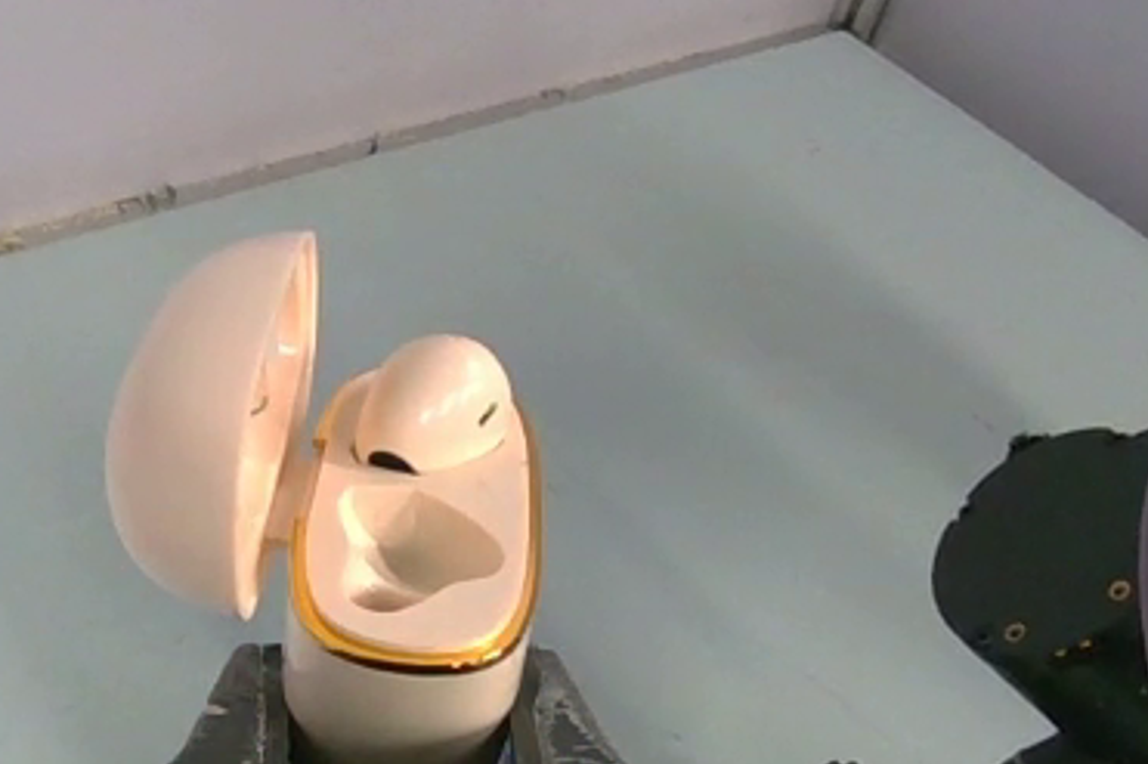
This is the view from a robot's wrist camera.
Prompt: If you nudge a selection box from the earbud at (437, 400) to the domed hinged lid on this image using arrow keys, do you press right or left?
Response: left

Prompt: If the domed hinged lid were pushed sideways until it fit snugly against the earbud at (437, 400), which way would it travel in the photo, right or left?
Response: right

Prompt: Is the strip of image to the left of the cream case at (391, 496) narrower than the strip to its right?
Response: yes

